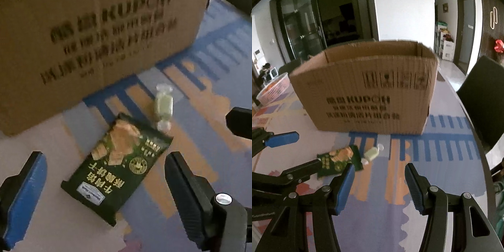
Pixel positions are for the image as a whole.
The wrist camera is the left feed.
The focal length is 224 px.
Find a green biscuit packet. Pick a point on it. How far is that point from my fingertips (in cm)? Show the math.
Where the fingertips would meet: at (105, 156), depth: about 13.1 cm
Green biscuit packet: at (117, 175), depth: about 16.2 cm
Forward = object depth - fingertip depth = 16.2 - 13.1 = 3.1 cm
Right of the fingertips: about 0.9 cm
Down from the fingertips: about 2.3 cm
Distance = sqrt(forward^2 + right^2 + down^2) = sqrt(3.1^2 + 0.9^2 + 2.3^2) = 4.0 cm
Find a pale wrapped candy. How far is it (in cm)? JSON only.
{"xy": [162, 107], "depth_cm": 19.3}
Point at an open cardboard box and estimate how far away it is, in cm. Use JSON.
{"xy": [72, 4], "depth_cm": 12.5}
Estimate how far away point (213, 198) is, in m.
0.07
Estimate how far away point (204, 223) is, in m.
0.06
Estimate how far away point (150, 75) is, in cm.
23.0
